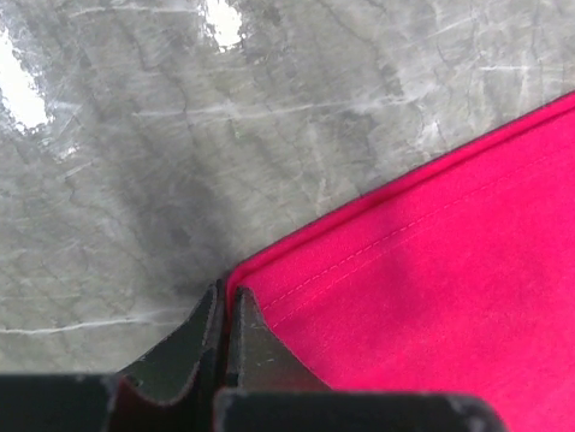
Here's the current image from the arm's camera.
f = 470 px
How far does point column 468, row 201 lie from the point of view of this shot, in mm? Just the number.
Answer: 163
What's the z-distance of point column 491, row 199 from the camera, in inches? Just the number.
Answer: 6.5
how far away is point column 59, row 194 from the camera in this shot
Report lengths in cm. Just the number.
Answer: 12.8
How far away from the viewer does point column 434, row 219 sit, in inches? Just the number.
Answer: 6.4
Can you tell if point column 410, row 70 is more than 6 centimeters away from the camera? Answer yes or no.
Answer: yes
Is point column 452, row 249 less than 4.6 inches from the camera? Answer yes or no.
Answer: no
